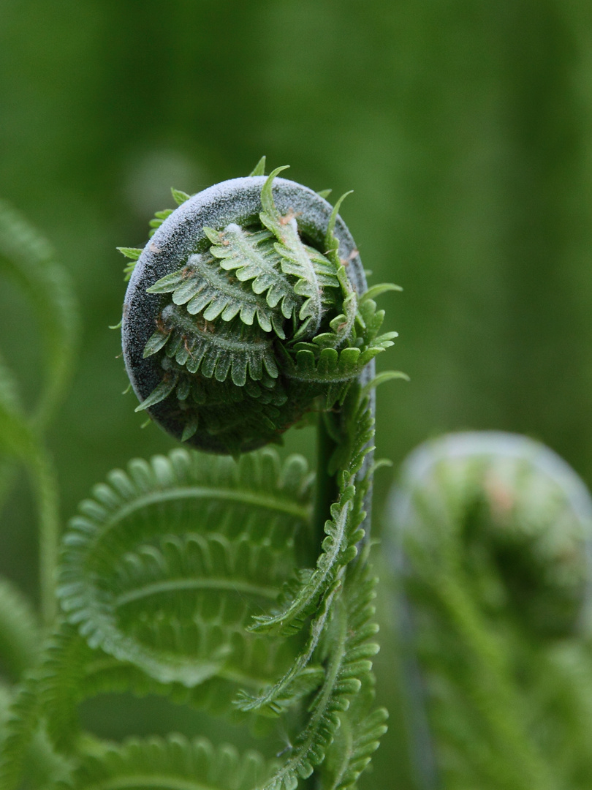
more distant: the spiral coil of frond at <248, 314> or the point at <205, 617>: The point at <205, 617>
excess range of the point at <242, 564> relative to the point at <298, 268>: 0.045m
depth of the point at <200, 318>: 0.174m
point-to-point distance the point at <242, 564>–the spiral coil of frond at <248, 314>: 0.063m
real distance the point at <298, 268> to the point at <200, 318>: 0.016m
